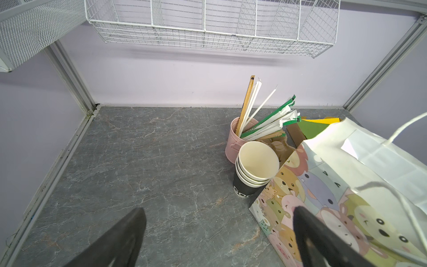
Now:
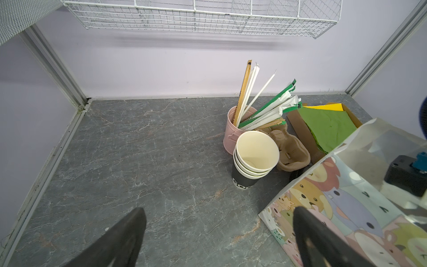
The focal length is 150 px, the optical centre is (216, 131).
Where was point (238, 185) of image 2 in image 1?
[239, 193]
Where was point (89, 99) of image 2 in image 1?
[98, 104]
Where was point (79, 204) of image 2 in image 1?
[85, 205]
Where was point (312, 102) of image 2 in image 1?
[311, 116]
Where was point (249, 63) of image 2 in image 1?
[252, 78]
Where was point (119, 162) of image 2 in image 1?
[124, 166]
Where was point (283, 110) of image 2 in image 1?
[283, 123]
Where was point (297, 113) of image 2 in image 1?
[297, 126]
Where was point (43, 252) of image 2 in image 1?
[48, 252]
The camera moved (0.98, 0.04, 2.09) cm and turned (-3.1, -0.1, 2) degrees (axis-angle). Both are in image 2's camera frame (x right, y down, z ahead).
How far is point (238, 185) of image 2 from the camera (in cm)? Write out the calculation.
In image 1: (239, 193)
Lens distortion: small
Without the rotation = (239, 193) rotated by (3.1, 0.1, -2) degrees = (241, 183)
Shift in x = 241 − 238 = 3 px, too small to triangulate
Depth by eye ≈ 38.6 cm
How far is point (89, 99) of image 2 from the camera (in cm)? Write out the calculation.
In image 1: (98, 104)
Lens distortion: small
Without the rotation = (98, 104) rotated by (3.1, 0.1, -2) degrees = (96, 100)
Shift in x = 96 − 89 = 7 px, too small to triangulate
Depth by eye ≈ 57.1 cm
